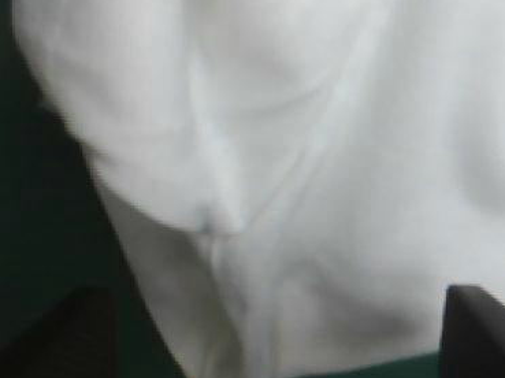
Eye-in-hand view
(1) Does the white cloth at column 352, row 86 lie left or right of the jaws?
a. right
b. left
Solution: a
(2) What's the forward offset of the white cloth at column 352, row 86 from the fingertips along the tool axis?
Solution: 18 millimeters
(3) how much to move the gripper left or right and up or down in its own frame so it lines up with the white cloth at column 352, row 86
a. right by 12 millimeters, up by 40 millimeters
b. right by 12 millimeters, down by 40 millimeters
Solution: a
